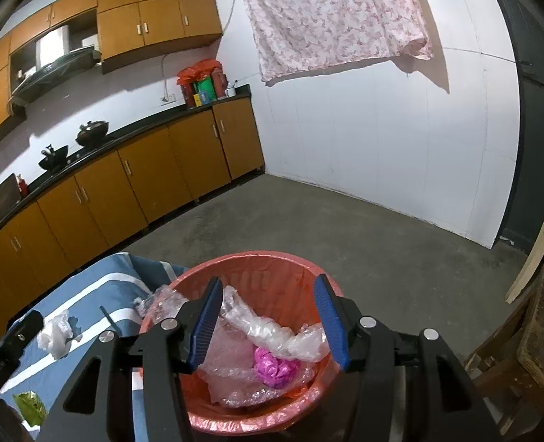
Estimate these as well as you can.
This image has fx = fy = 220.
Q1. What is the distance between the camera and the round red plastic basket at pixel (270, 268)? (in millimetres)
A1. approximately 361 millimetres

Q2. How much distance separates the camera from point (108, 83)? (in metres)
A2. approximately 1.302 metres

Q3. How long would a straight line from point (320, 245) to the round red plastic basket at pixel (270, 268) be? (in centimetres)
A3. approximately 76.8 centimetres

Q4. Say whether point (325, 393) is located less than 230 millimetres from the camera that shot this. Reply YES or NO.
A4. YES

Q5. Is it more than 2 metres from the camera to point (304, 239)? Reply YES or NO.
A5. NO

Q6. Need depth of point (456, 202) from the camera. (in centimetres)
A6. approximately 84.4 centimetres

